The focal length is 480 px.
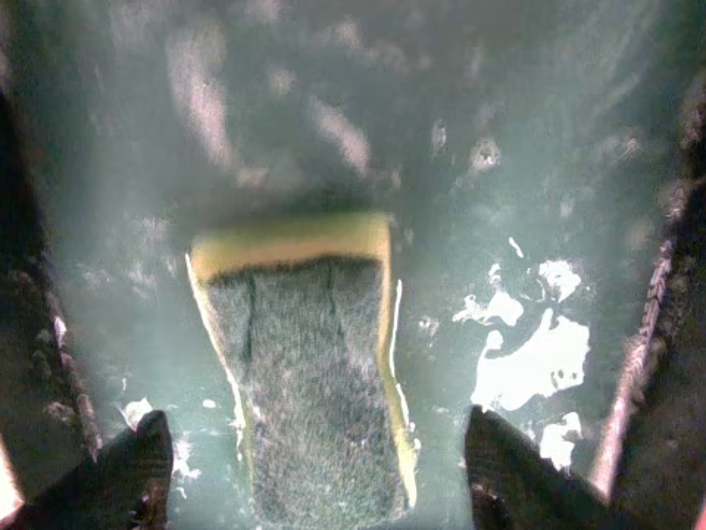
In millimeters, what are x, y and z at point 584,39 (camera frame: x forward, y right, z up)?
(118, 56, 54)

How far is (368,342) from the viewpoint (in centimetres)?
12.5

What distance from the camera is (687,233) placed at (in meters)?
0.133

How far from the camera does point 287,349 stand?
12.1 cm

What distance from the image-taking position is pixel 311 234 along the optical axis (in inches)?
5.15

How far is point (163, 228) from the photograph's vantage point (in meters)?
0.133

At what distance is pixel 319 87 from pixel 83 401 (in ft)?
0.416

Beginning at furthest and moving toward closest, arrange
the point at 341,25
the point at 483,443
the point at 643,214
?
the point at 643,214, the point at 341,25, the point at 483,443

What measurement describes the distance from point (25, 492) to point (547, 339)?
158 millimetres

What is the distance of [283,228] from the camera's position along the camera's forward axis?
0.435 feet

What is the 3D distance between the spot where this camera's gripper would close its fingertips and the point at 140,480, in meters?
0.034

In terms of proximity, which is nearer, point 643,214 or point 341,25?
point 341,25

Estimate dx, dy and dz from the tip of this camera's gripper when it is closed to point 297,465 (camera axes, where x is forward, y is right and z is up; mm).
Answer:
(31, -8, -19)

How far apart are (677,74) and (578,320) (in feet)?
0.229

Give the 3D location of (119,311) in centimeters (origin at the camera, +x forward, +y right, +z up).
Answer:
(14.3, -7.2, -1.4)

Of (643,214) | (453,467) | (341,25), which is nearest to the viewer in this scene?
(341,25)

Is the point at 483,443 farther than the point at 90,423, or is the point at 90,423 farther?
the point at 90,423

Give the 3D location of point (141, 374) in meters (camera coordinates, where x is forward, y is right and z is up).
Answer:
(0.152, -0.069, -0.036)

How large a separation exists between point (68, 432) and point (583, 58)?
182 millimetres

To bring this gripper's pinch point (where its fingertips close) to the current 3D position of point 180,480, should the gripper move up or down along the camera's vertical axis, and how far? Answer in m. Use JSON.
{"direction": "down", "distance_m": 0.046}

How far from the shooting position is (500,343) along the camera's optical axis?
0.495 ft

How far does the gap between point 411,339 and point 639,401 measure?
0.244ft

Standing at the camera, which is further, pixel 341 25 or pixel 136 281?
pixel 136 281

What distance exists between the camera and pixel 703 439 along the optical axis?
0.430 feet

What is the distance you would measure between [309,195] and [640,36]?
89 millimetres

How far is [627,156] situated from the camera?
0.130 m

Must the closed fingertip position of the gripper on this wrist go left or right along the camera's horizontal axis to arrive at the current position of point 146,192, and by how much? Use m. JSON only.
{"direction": "left", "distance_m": 0.050}
